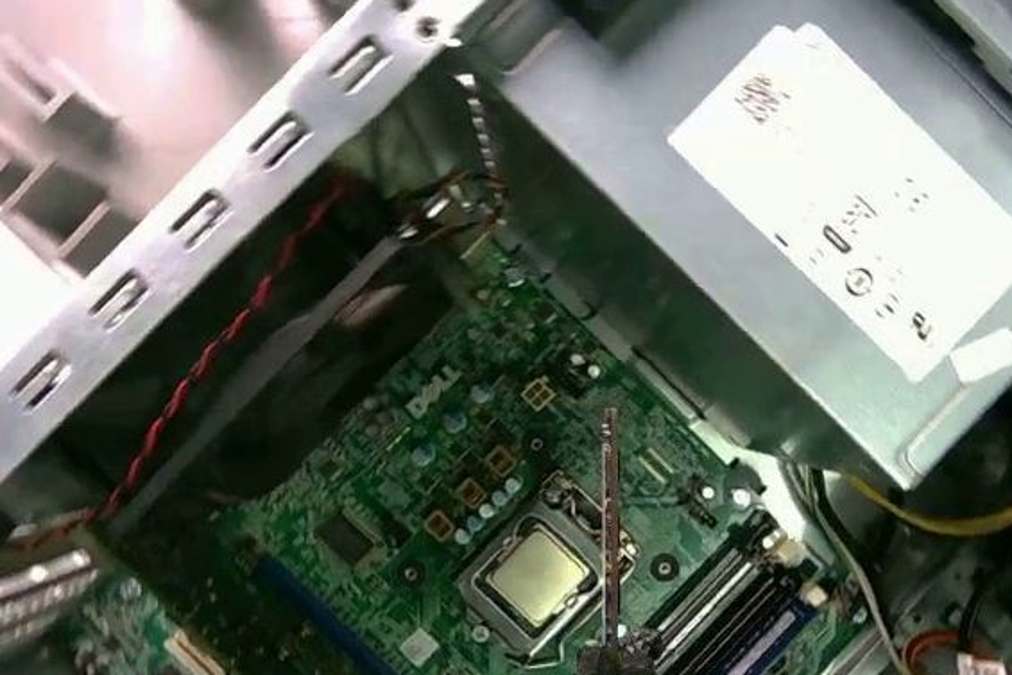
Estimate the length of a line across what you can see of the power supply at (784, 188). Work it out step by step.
True size ≈ 12.0 cm
Opposite edges: (613, 29), (1000, 391)
Size in the image = √((1000 − 613)² + (391 − 29)²) = 530 px
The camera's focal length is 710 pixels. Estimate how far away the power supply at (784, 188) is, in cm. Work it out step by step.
Distance = focal length × true size ÷ size in the image = 710 × 12.0 ÷ 530 = 16.1 cm
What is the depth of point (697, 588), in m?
0.297
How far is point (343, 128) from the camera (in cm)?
14.2
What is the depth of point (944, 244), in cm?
16.0
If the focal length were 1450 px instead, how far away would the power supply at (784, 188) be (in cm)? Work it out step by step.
Distance = focal length × true size ÷ size in the image = 1450 × 12.0 ÷ 530 = 32.8 cm
